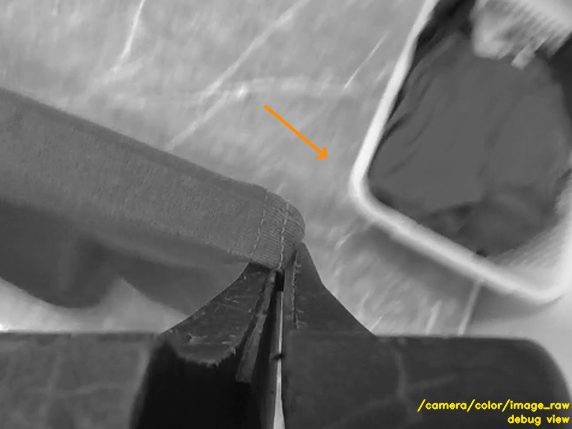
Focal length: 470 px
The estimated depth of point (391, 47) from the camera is 61.4 centimetres.
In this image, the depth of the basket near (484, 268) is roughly 47.8 centimetres.
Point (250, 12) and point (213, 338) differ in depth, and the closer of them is point (213, 338).
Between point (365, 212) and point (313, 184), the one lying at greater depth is point (313, 184).
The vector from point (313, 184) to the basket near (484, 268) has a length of 21.2 centimetres.
